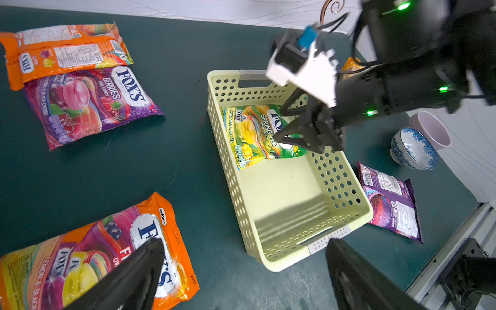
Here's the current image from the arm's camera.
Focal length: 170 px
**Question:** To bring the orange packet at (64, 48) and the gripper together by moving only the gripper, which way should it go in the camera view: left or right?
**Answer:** left

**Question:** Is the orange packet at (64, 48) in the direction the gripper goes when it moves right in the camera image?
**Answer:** no

